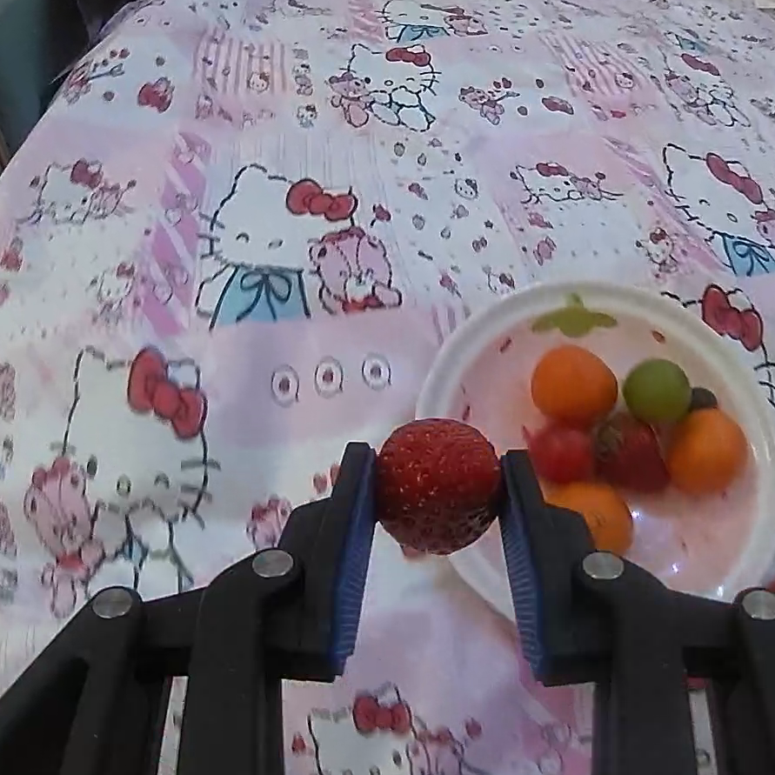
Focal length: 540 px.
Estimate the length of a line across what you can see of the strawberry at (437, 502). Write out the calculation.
True span ≈ 3.2 cm
Edge pixels: (437, 419), (437, 553)
Span in the image = 553 - 419 = 134 px
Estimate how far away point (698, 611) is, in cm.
6.8
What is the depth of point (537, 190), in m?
0.356
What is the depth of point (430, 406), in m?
0.243
